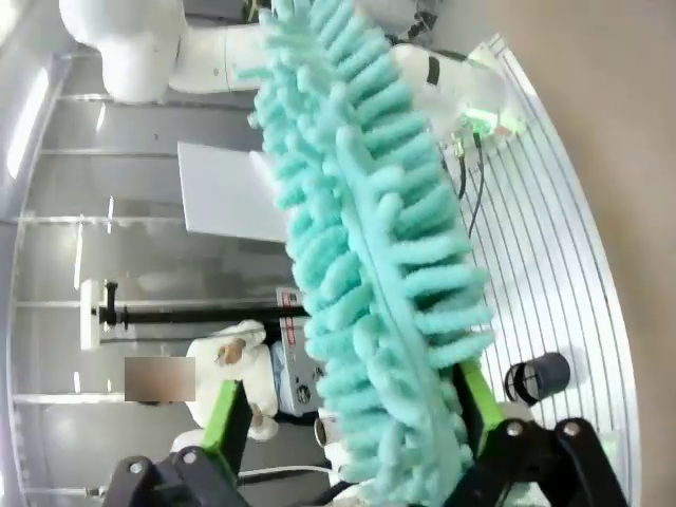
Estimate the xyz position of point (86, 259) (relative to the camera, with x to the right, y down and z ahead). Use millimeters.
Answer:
(-1752, -8, 2233)

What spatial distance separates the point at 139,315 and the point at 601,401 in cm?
69.9

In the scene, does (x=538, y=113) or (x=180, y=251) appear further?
(x=180, y=251)

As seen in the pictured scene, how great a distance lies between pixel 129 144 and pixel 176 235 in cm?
93.9

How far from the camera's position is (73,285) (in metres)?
2.15

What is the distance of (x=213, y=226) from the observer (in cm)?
67.3

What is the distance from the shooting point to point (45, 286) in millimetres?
2070

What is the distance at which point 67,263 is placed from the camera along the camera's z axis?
217.4 centimetres

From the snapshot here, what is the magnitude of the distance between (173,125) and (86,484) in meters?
2.84

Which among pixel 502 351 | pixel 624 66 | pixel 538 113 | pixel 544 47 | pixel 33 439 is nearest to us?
pixel 624 66

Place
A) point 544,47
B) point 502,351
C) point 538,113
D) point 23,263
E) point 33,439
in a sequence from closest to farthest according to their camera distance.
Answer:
point 544,47, point 538,113, point 502,351, point 33,439, point 23,263

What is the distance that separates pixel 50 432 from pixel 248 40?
258.6 cm

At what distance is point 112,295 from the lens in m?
0.40

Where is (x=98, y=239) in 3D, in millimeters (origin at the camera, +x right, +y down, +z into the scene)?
(-1695, -150, 2315)

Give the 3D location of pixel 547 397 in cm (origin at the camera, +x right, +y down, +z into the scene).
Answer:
(35.4, 23.3, 54.9)

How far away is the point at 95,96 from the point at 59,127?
1.401 feet

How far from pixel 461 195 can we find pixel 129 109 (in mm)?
3094

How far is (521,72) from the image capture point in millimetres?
638

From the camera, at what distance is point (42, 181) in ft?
7.42

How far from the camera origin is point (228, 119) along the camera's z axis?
3119 millimetres

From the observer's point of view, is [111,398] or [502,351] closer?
[502,351]

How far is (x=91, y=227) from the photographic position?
231.6cm

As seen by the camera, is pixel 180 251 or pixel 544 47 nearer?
pixel 544 47
